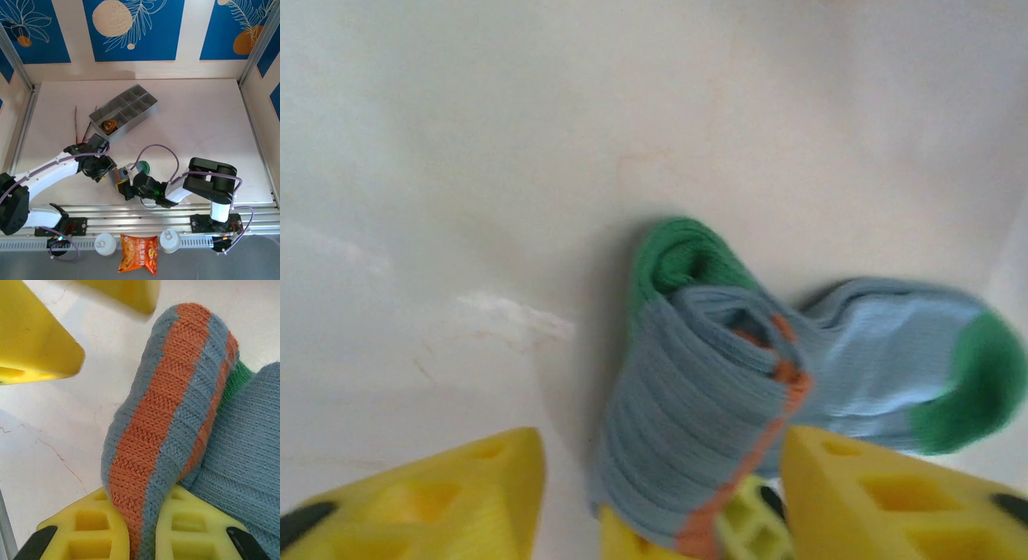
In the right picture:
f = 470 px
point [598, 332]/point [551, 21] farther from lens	point [598, 332]
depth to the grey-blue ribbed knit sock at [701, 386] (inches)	4
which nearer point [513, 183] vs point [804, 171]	point [513, 183]
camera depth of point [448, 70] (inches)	4
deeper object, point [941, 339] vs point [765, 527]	point [941, 339]
